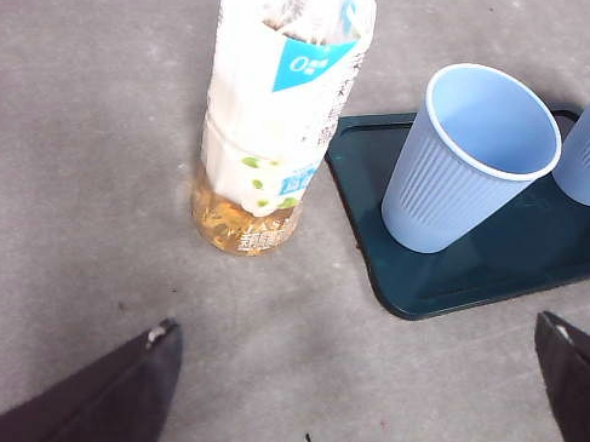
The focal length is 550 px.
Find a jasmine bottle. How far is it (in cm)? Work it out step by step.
Pixel: (285, 90)
Opposite edges: (212, 67), (350, 88)
Span in pixels = √((350 − 212)² + (88 − 67)²) = 140 px
Real span ≈ 5.9 cm
Distance from the camera = focal length × real span ÷ span in pixels = 550 × 5.9 ÷ 140 = 23.2 cm
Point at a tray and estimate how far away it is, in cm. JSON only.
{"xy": [509, 259], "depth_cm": 39.0}
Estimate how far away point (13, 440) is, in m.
0.076
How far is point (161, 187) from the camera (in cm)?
34.5
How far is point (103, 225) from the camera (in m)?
0.320
